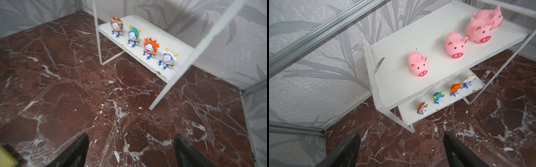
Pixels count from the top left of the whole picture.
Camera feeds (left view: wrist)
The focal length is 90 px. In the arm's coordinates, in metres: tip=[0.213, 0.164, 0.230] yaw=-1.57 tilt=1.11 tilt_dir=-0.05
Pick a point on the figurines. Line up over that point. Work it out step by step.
Figurines: pixel (151, 46)
Spot straight below the gripper: (121, 152)
Gap right in the image: about 0.056 m
Gap up in the image: about 0.190 m
Image right, in the arm's axes = (cos(yaw), sin(yaw)) = (cos(-1.57), sin(-1.57)) = (0.001, -1.000)
Image up, in the arm's axes = (-sin(yaw), cos(yaw)) = (1.000, 0.001)
Move = gap right * image right + gap up * image up = 0.056 * (0.001, -1.000) + 0.190 * (1.000, 0.001) = (0.190, -0.056) m
Goal = tip + move = (0.213, 0.164) + (0.190, -0.056) = (0.403, 0.108) m
Length of the move = sqrt(0.190^2 + (-0.056)^2) = 0.198 m
Lined up before the move (within 0.02 m)? 0.198 >= 0.02, so no
